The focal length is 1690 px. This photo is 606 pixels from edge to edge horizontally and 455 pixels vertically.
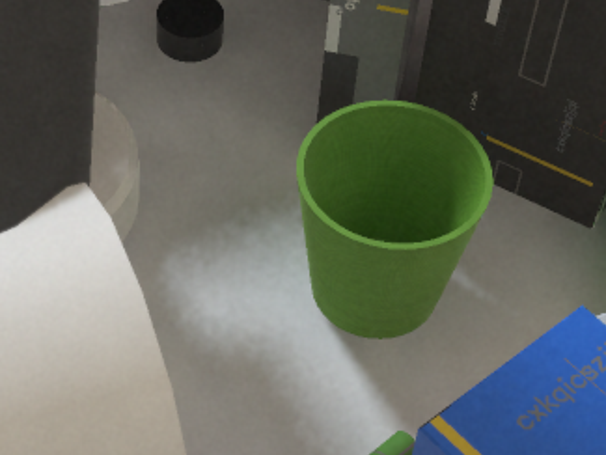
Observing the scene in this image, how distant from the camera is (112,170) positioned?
76.2 cm

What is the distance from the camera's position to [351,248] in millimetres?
695

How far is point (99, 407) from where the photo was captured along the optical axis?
29.9cm

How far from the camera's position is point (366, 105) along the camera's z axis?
2.414 feet

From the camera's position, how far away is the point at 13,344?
0.30 metres

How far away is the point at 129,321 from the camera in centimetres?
30.4

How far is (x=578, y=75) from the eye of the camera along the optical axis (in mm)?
743
